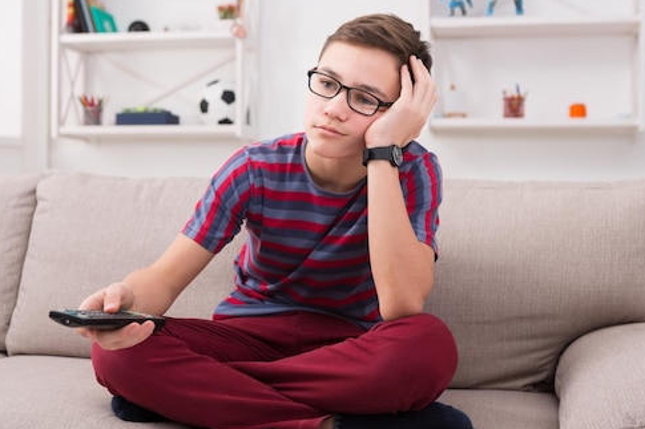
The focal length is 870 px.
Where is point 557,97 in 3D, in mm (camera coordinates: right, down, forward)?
(813, -405, 3039)

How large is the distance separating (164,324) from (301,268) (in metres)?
0.27

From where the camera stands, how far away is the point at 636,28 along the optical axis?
2881 mm

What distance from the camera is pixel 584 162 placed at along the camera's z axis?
3.02 m

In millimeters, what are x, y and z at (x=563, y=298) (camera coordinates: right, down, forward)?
(437, 152, 1596)

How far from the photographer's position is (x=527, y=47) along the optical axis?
305 centimetres

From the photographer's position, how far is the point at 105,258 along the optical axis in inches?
70.4

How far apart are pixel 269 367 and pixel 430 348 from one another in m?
0.24

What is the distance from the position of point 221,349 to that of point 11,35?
2404mm

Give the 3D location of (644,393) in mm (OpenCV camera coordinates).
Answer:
(429, 239, 1172)

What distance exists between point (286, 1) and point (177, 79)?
51 cm

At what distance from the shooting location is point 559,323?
62.8 inches

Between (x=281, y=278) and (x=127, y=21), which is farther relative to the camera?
(x=127, y=21)

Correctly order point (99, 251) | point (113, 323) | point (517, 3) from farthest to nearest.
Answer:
point (517, 3) → point (99, 251) → point (113, 323)

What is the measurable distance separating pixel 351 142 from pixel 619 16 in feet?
5.69

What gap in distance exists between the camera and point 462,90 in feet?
9.92

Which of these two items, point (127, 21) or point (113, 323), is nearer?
point (113, 323)

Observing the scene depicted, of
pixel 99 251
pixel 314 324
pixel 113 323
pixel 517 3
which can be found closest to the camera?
pixel 113 323

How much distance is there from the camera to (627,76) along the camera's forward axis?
3.00 meters

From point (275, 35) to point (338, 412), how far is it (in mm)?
2217

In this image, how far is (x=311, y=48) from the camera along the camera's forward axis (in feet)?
10.6

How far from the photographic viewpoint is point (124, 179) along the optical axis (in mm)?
1911
